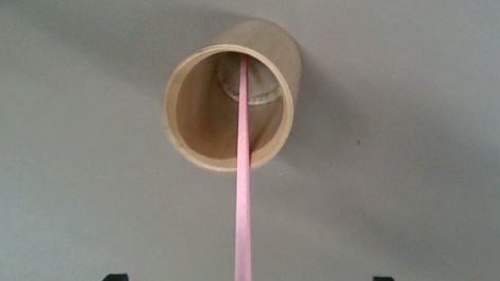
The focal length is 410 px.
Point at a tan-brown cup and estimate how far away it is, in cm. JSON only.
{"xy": [200, 92], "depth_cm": 30.6}
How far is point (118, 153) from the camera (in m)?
0.406
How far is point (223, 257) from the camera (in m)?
0.444
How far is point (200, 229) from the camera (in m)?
0.432
